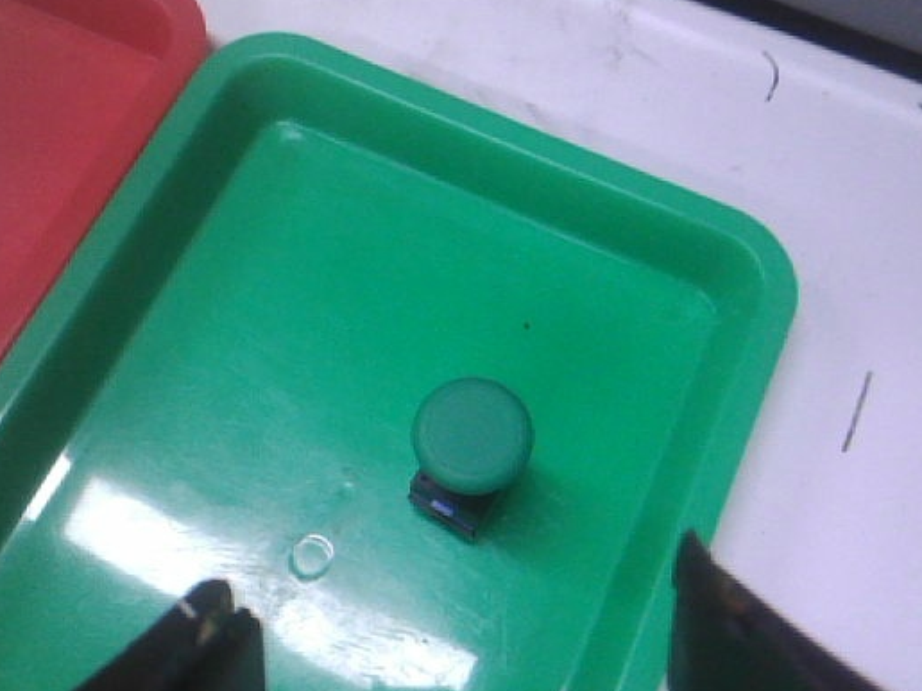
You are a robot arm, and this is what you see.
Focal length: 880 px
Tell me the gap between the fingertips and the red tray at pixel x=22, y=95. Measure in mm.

370 mm

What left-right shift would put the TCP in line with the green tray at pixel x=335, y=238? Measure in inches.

2.0 in left

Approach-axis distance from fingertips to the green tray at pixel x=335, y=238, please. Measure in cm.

27.4 cm

